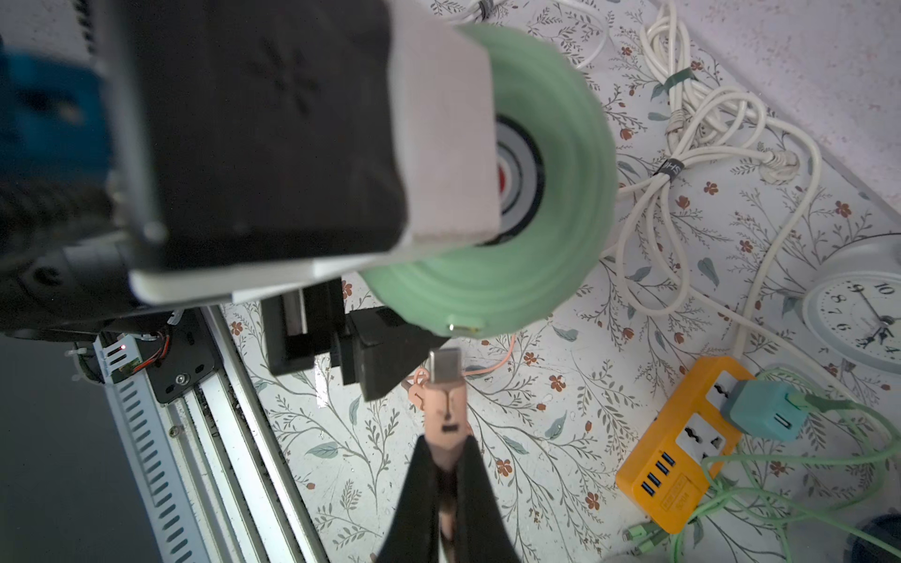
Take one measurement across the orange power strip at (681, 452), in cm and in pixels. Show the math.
True span ≈ 15.8 cm
Edges: (643, 509), (740, 365)
Span in pixels = √((740 - 643)² + (509 - 365)²) = 174 px
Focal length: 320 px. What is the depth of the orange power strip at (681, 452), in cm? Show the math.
Depth = focal length × true span / span in pixels = 320 × 15.8 / 174 = 29.1 cm
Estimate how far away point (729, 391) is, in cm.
29.9
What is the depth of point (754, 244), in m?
0.36
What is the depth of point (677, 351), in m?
0.34
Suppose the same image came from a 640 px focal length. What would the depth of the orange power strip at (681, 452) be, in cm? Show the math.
Depth = focal length × true span / span in pixels = 640 × 15.8 / 174 = 58.1 cm
